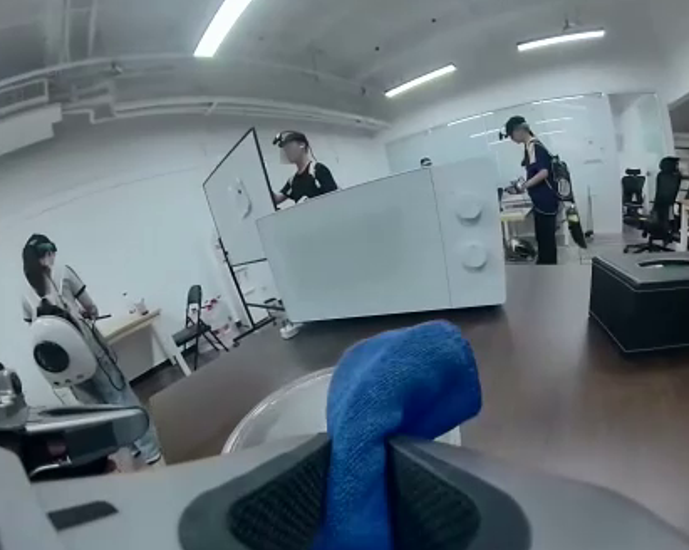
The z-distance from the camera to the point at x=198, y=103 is 257 cm.
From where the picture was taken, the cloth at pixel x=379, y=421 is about 9 cm away.
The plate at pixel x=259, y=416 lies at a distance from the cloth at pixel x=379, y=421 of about 27 cm.
